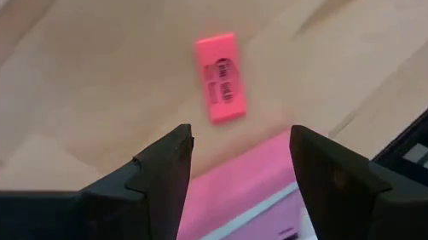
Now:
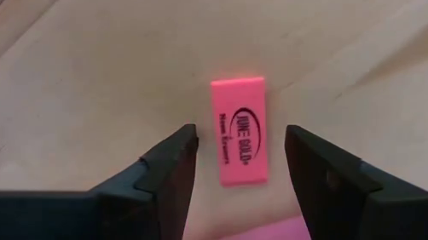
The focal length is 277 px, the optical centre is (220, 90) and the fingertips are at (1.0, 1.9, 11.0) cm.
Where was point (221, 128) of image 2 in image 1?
[206, 76]
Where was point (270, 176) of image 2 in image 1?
[248, 110]
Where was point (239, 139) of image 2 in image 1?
[221, 83]
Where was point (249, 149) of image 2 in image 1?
[229, 90]
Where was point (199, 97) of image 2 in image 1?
[186, 55]
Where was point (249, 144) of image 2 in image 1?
[229, 86]
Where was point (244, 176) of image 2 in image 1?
[228, 112]
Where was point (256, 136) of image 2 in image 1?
[234, 79]
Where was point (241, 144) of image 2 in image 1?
[223, 86]
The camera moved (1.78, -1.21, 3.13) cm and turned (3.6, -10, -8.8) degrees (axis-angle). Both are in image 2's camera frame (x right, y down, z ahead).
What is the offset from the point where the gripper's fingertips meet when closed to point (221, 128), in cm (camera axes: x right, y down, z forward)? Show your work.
In image 1: (206, 76)
Lens distortion: small
With the camera's turn undone = (206, 76) rotated by (-3.6, 10, 8.8) degrees = (255, 95)
Parallax in x = 255 - 221 = 34 px
Pixels from centre = 255 - 220 = 35 px
Depth = (focal length · move right - pixels from centre · move ahead) / parallax = (277 · 1.78 - 35 · 3.13) / 34 = (493.06 - 109.55) / 34 = 383.51 / 34 = 11.3 cm
Right of the camera = (x - centre x) · depth / focal length = (221 - 220) · 11.3 / 277 = 0.0 cm
Down from the camera = (y - centre y) · depth / focal length = (128 - 90) · 11.3 / 277 = 1.6 cm
Offset = (right, down, depth) - fingertips = (0.0, 1.6, 11.3) - (1.0, 1.9, 11.0) = (-1.0, -0.3, 0.3) cm
Between the fingers? yes
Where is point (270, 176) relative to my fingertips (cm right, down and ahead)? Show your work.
In image 1: (248, 110)
Lens distortion: small
With the camera's turn undone = (248, 110) rotated by (-3.6, 10, 8.8) degrees = (293, 137)
Parallax in y = 137 - 176 = -39 px
Pixels from centre = 137 - 90 = 47 px
Depth = (focal length · move down - pixels from centre · move ahead) / parallax = (277 · (-1.21) - 47 · 3.13) / (-39) = (-335.17 - 147.11) / (-39) = -482.28 / (-39) = 12.4 cm
Right of the camera = (x - centre x) · depth / focal length = (270 - 220) · 12.4 / 277 = 2.2 cm
Down from the camera = (y - centre y) · depth / focal length = (176 - 90) · 12.4 / 277 = 3.8 cm
Offset = (right, down, depth) - fingertips = (2.2, 3.8, 12.4) - (1.0, 1.9, 11.0) = (1.2, 1.9, 1.4) cm
Between the fingers? no
